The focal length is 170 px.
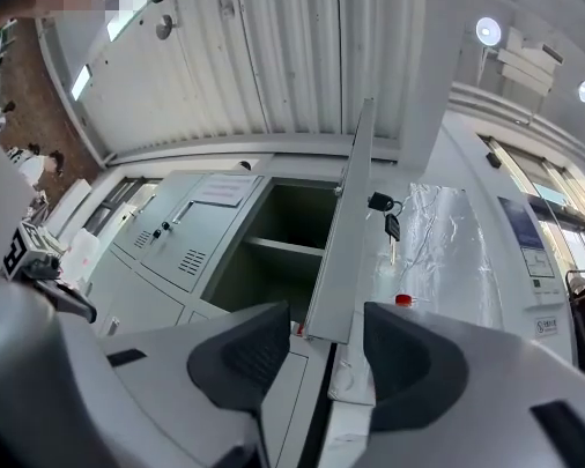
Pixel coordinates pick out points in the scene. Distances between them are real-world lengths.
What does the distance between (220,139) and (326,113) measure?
48.15 inches

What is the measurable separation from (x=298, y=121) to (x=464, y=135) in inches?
82.20

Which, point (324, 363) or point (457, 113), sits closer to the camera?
point (324, 363)

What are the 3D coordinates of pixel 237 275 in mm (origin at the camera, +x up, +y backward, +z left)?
(-116, -486, 154)

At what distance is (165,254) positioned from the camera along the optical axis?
47.4 cm

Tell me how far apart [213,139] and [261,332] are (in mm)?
2272

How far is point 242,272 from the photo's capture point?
0.503m

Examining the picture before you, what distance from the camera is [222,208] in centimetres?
53.5

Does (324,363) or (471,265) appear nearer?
(324,363)

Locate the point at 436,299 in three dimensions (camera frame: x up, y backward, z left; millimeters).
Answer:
(-166, -317, -330)

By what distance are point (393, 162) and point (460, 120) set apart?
2104 millimetres

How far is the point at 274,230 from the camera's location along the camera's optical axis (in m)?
0.635

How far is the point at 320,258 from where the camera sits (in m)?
0.443

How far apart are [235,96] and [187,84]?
2.051ft

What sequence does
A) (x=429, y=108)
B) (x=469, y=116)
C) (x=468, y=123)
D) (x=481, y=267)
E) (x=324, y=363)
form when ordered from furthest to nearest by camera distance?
(x=469, y=116)
(x=468, y=123)
(x=429, y=108)
(x=481, y=267)
(x=324, y=363)

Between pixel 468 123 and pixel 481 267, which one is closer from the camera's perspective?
pixel 481 267

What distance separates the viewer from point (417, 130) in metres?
0.868

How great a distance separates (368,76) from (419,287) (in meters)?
1.420

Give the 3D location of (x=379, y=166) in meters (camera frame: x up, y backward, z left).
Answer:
(0.537, -1.219, -0.692)

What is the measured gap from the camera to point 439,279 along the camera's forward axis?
1.117ft

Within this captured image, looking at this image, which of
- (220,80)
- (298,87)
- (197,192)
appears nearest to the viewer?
(197,192)

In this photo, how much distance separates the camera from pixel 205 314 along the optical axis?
35.0 centimetres

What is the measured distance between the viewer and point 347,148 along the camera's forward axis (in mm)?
1266
